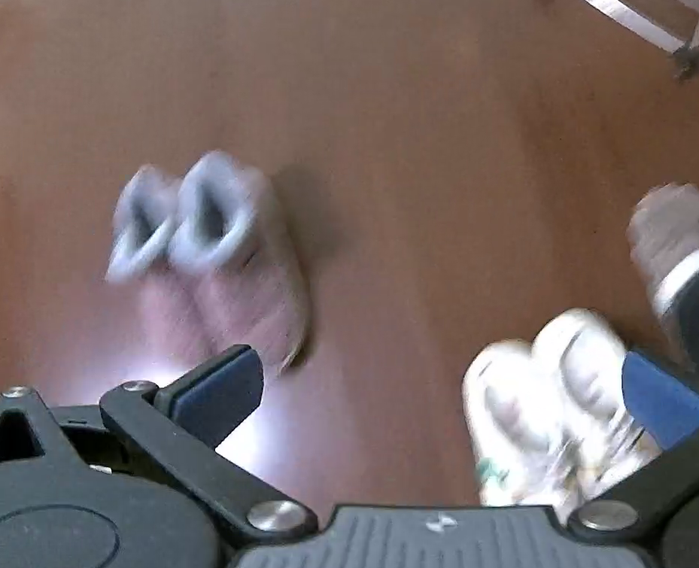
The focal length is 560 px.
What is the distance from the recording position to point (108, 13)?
783 millimetres

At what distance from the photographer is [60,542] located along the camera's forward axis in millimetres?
57

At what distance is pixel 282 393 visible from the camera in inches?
24.85

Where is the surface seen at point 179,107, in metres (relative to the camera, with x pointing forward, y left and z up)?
(0.718, 0.239, 0.232)

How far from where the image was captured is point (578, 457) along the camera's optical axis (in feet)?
1.588

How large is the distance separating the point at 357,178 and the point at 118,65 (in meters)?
0.433

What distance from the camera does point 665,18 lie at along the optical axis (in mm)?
592

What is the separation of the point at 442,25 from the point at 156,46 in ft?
1.385

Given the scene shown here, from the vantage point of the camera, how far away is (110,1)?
78.8 centimetres

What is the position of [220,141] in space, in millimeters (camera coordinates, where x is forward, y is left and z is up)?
(695, 171, 179)

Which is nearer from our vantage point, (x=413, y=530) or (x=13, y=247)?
(x=413, y=530)

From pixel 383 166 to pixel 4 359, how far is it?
62.8 cm

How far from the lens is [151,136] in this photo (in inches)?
28.35

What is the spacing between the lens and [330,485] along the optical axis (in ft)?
1.983

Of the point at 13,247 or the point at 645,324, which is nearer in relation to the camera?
the point at 645,324

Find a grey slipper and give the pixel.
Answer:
(684, 233)

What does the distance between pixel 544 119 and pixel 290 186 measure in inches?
12.39
